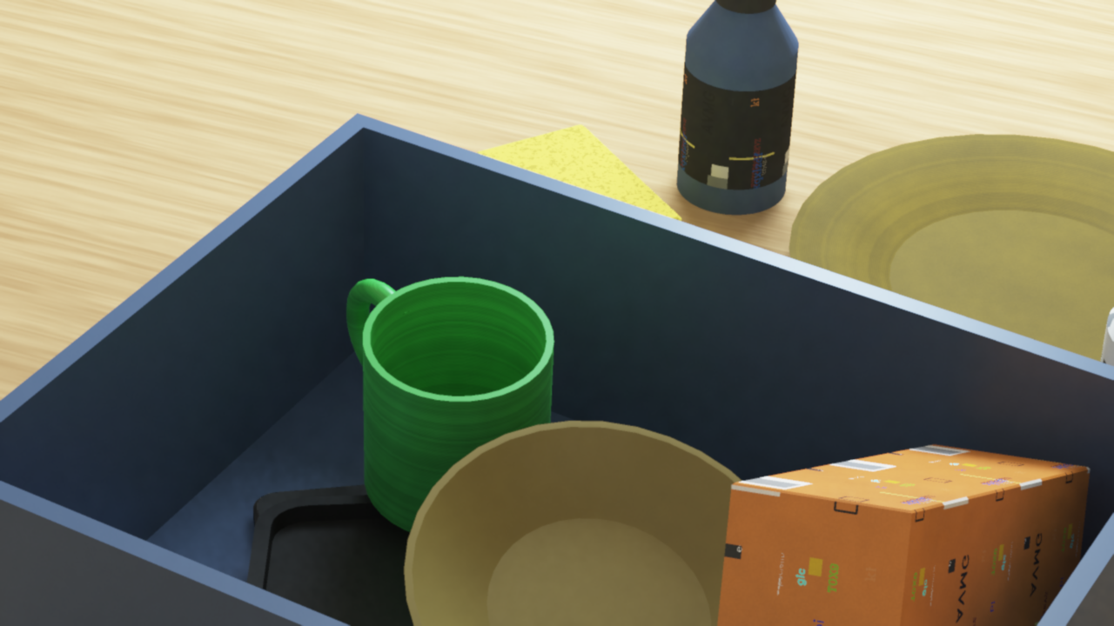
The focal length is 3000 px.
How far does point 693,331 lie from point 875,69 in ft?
1.236

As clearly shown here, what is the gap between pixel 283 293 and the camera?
4.289 ft

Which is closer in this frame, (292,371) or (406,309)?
(406,309)

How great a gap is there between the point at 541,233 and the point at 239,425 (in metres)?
0.156

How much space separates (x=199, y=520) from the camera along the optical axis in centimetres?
128.1

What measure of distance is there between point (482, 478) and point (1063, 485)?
0.227m

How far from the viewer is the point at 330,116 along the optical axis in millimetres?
1559

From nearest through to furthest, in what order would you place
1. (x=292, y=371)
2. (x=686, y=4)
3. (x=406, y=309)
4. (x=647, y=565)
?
(x=647, y=565), (x=406, y=309), (x=292, y=371), (x=686, y=4)

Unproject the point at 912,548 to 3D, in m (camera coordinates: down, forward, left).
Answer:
(0.080, 1.019, -0.121)

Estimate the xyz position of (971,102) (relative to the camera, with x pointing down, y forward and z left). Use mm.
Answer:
(-112, 1593, -220)

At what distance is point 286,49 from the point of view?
1615 millimetres

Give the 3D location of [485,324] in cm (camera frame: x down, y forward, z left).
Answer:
(0.5, 125.9, 3.0)

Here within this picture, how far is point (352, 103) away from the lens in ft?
5.156

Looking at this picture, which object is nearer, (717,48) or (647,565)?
(647,565)

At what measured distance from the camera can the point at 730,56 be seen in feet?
4.750

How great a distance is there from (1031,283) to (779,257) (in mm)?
240

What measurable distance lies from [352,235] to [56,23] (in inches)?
14.05

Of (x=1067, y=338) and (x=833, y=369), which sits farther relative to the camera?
(x=1067, y=338)

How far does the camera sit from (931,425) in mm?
1245

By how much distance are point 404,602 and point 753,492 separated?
218 mm

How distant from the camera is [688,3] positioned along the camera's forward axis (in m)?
1.671

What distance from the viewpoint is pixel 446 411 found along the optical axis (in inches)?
46.97

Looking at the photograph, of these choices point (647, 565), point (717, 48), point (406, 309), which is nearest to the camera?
point (647, 565)
